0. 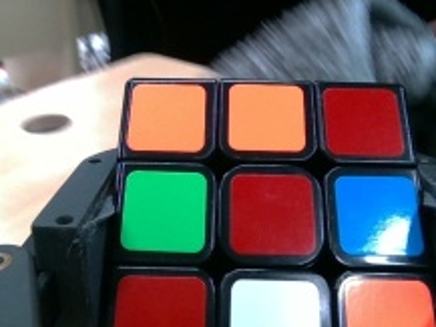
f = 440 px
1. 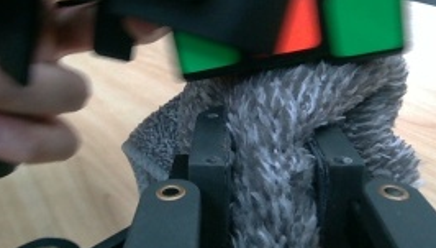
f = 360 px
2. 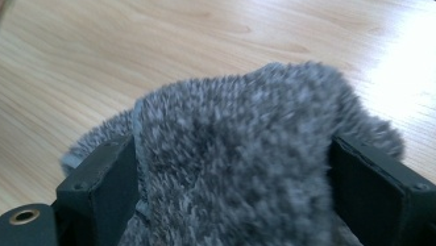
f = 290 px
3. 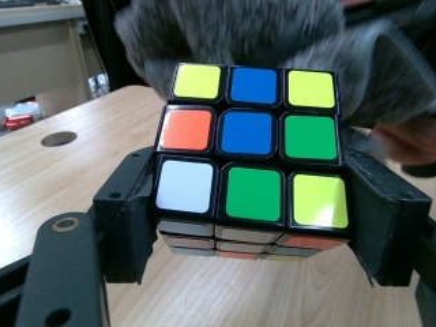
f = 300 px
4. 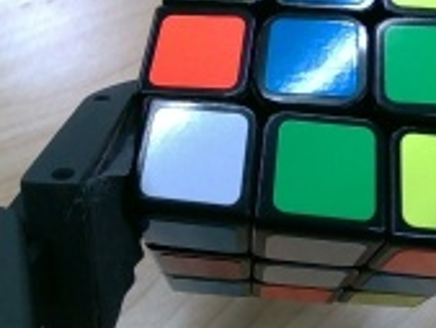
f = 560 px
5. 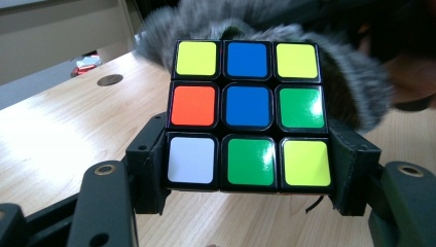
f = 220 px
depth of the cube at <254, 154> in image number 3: 8.9 cm.
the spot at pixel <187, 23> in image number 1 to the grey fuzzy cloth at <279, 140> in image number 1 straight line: 3.3 cm.
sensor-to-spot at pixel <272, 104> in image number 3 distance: 9.7 cm.
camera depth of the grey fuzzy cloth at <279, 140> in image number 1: 8.1 cm.
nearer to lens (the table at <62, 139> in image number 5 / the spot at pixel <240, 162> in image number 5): The spot at pixel <240, 162> in image number 5.
